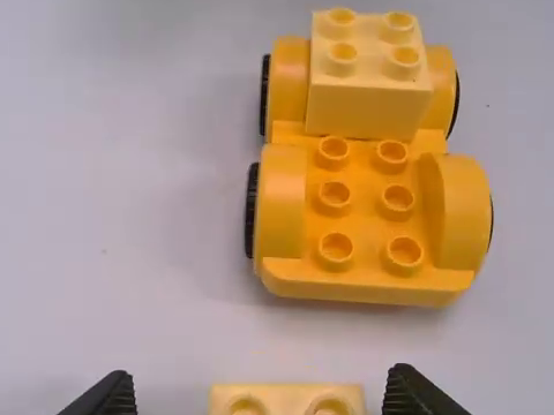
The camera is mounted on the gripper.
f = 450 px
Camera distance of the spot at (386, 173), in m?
0.124 m
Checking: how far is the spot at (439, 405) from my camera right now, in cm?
7.3 cm
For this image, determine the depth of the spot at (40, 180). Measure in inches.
5.7 in
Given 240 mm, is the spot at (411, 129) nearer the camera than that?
Yes
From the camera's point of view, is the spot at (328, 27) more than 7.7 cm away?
Yes
